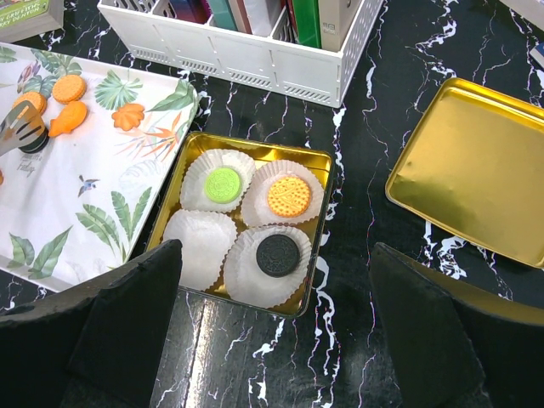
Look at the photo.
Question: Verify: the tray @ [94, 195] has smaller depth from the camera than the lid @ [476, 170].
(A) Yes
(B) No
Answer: B

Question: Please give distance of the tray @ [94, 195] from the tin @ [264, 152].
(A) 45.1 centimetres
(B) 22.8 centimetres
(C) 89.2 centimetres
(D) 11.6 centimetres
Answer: B

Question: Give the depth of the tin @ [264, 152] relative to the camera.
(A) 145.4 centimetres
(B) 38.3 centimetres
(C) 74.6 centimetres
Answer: B

